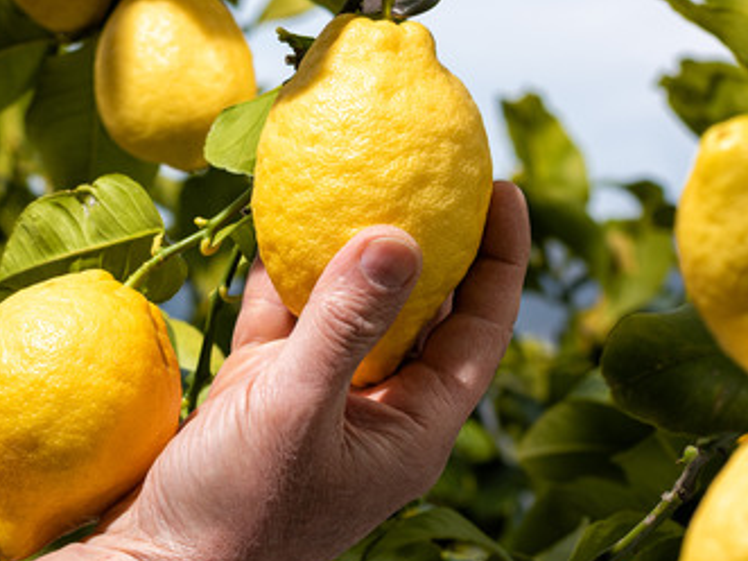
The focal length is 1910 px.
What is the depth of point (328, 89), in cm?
54.5
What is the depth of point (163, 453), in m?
0.65
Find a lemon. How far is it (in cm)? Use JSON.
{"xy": [374, 170], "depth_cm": 53.7}
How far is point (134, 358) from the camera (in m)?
0.61
